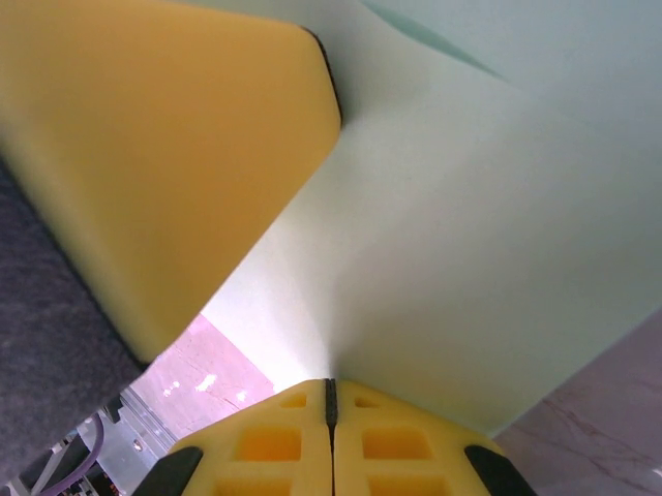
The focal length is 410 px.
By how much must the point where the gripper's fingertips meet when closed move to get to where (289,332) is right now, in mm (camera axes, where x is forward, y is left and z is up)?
(5, 10, 15)

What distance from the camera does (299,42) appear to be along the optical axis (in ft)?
0.162

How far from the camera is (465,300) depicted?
0.060 m

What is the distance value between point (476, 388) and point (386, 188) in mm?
36

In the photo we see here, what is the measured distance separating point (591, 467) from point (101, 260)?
0.069 m

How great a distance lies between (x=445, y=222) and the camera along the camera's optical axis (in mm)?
57

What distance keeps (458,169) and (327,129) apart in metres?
0.018

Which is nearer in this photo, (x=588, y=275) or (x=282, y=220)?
(x=588, y=275)

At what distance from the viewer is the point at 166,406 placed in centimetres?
21.7

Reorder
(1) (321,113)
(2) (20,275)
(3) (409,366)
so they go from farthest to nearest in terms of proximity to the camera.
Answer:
(3) (409,366) > (1) (321,113) > (2) (20,275)

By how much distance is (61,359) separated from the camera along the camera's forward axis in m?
0.035

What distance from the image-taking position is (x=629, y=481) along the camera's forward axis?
0.055 m

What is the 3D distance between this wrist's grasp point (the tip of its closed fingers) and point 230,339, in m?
0.044

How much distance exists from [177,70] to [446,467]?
0.059 m

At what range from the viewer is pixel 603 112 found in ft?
0.130

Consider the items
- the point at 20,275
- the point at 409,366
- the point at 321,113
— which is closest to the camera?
the point at 20,275

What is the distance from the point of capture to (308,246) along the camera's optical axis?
0.259 feet

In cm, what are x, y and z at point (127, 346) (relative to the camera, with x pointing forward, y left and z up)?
(3.9, 1.9, -0.9)

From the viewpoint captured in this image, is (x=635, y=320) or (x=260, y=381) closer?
(x=635, y=320)

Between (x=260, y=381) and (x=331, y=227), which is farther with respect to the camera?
(x=260, y=381)

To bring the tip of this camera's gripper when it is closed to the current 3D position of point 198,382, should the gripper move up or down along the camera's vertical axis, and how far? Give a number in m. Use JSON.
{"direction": "down", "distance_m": 0.018}

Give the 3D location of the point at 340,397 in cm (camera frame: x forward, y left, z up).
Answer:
(8.0, -0.3, -2.9)

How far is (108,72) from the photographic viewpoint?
32 mm

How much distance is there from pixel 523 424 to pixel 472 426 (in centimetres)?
1.0

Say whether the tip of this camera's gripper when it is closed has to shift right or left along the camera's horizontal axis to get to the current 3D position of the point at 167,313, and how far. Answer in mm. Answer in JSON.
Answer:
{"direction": "left", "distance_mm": 17}

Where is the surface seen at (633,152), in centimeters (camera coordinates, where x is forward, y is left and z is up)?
(3.9, -3.0, 1.0)
